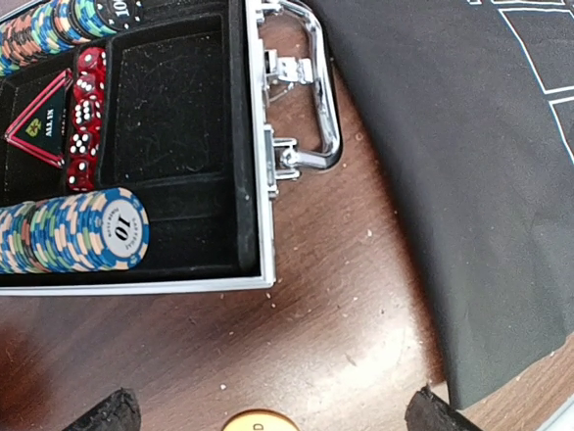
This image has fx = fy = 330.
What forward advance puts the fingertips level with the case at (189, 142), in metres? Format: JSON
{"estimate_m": 0.111}
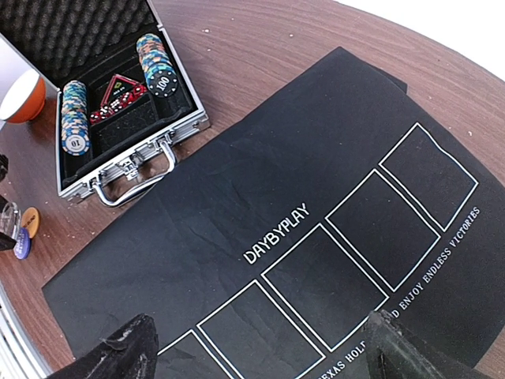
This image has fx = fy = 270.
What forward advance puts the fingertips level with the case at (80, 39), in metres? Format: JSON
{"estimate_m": 0.300}
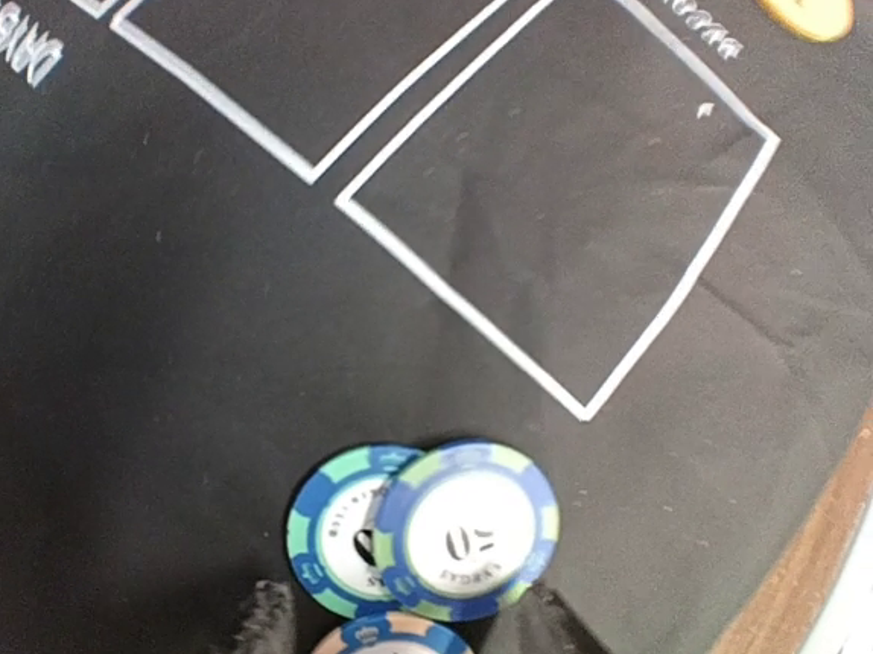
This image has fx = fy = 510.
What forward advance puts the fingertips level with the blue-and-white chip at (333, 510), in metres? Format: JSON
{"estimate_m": 0.012}
